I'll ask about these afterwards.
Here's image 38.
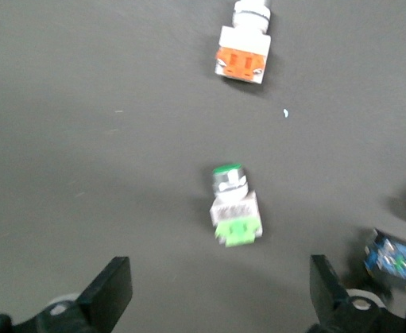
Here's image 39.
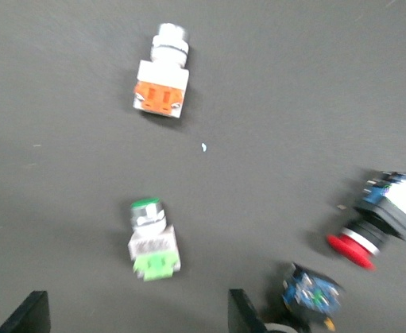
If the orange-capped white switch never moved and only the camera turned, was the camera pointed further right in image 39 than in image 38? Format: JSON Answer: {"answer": "yes"}
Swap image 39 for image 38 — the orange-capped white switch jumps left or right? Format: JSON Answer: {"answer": "right"}
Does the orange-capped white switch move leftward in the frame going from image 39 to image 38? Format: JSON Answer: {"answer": "no"}
